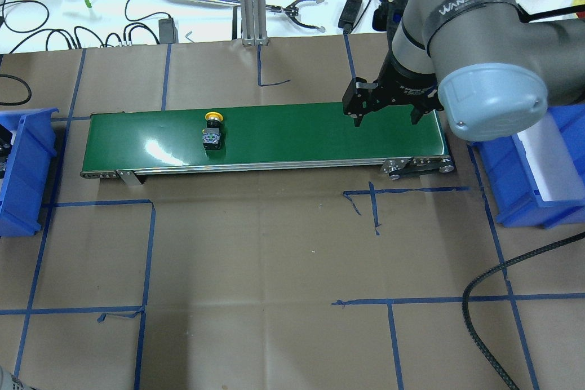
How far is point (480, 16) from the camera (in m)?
0.34
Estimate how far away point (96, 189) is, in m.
0.91
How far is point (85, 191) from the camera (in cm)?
91.4
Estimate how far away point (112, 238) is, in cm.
86.5
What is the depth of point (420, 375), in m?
0.72
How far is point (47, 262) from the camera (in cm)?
84.8
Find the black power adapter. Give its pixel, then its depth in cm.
(168, 32), 120.9 cm
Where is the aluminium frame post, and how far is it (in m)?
(254, 34), 1.038 m
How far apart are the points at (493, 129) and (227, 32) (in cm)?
101.6
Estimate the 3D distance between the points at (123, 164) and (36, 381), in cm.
45.7
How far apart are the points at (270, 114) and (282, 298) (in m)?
0.41
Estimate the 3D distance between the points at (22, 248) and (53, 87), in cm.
44.8
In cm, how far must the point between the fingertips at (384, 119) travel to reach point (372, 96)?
8.5
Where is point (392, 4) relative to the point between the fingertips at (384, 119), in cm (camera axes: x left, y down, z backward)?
3.4, -12.1, 13.2
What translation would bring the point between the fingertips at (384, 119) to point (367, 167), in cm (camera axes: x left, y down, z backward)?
-4.4, 5.7, -25.0
